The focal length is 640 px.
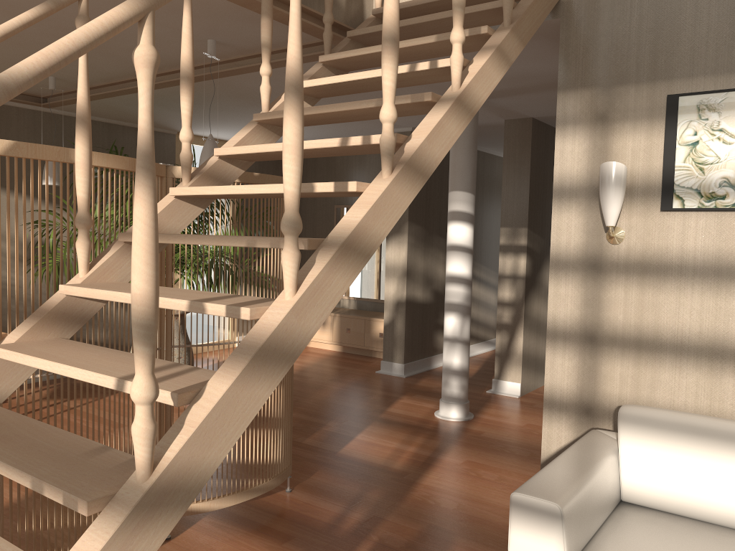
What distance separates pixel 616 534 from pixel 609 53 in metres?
2.01

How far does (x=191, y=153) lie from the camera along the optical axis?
2438mm

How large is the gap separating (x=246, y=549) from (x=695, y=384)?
2038mm

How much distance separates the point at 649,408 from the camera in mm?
2427

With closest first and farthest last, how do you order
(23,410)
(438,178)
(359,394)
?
(23,410), (359,394), (438,178)

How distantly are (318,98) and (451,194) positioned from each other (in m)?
1.96

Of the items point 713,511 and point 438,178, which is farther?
point 438,178

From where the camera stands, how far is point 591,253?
2.92m

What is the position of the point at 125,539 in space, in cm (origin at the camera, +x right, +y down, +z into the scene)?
(-46, 50, 121)

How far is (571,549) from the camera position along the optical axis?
1.94m

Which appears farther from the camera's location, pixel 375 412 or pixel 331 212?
pixel 331 212

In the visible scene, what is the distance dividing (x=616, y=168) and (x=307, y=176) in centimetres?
589

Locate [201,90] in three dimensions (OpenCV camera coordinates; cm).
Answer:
(-122, -136, 467)

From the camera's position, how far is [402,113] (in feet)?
7.98

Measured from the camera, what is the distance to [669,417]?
2.36m

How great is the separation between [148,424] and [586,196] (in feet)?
7.53

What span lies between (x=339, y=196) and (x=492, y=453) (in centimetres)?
256

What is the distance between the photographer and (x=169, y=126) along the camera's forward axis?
6.37 metres

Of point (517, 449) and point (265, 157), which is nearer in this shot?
point (265, 157)

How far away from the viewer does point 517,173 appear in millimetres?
5472

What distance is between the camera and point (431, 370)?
653 cm

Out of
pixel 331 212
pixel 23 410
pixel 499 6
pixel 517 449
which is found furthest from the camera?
pixel 331 212

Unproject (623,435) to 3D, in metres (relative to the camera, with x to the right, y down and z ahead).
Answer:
(0.97, 0.61, 2.42)
